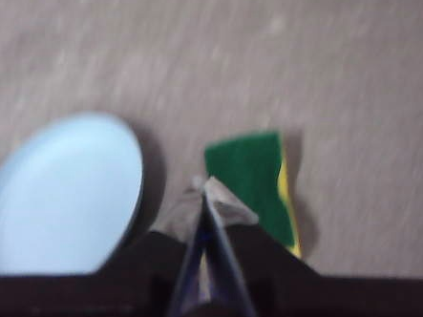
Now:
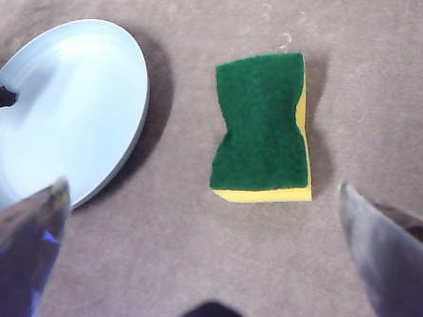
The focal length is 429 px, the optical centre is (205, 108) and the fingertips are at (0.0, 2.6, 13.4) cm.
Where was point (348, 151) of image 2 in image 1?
[329, 214]
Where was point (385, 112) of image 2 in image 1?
[356, 178]
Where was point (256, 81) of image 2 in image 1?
[240, 158]
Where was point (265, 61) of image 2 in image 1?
[247, 140]
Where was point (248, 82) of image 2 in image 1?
[234, 159]
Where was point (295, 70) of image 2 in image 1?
[274, 145]
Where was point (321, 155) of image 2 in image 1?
[306, 219]
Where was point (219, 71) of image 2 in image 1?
[207, 151]
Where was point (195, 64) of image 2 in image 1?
[185, 148]
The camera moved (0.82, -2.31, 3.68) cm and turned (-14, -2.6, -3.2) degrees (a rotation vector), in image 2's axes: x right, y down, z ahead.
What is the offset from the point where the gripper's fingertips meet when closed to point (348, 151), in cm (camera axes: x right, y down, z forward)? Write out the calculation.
Same point in image 1: (329, 214)
Lens distortion: small
With the camera's turn undone = (329, 214) rotated by (14, 2.6, 3.2) degrees = (343, 115)
Shift in y = 115 − 151 = -36 px
Pixels from centre = 115 − 108 = 7 px
Depth = (focal length × move down − pixels from centre × move ahead) ÷ shift = (429 × (-2.31) − 7 × 3.68) ÷ (-36) = (-990.99 − 25.76) ÷ (-36) = -1016.75 ÷ (-36) = 28.2 cm
Right of the camera = (x − centre x) × depth ÷ focal length = (348 − 205) × 28.2 ÷ 429 = 9.4 cm
Down from the camera = (y − centre y) × depth ÷ focal length = (151 − 108) × 28.2 ÷ 429 = 2.8 cm
Offset = (right, down, depth) − fingertips = (9.4, 2.8, 28.2) − (0.0, 2.6, 13.4) = (9.4, 0.2, 14.8) cm
Between the fingers? no
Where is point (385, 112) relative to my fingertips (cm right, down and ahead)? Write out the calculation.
Same point in image 1: (356, 178)
Lens distortion: small
With the camera's turn undone = (356, 178) rotated by (14, 2.6, 3.2) degrees = (375, 82)
Shift in y = 82 − 112 = -30 px
Pixels from centre = 82 − 108 = -26 px
Depth = (focal length × move down − pixels from centre × move ahead) ÷ shift = (429 × (-2.31) − (-26) × 3.68) ÷ (-30) = (-990.99 − (-95.68)) ÷ (-30) = -895.31 ÷ (-30) = 29.8 cm
Right of the camera = (x − centre x) × depth ÷ focal length = (385 − 205) × 29.8 ÷ 429 = 12.5 cm
Down from the camera = (y − centre y) × depth ÷ focal length = (112 − 108) × 29.8 ÷ 429 = 0.3 cm
Offset = (right, down, depth) − fingertips = (12.5, 0.3, 29.8) − (0.0, 2.6, 13.4) = (12.5, -2.3, 16.4) cm
Between the fingers? no
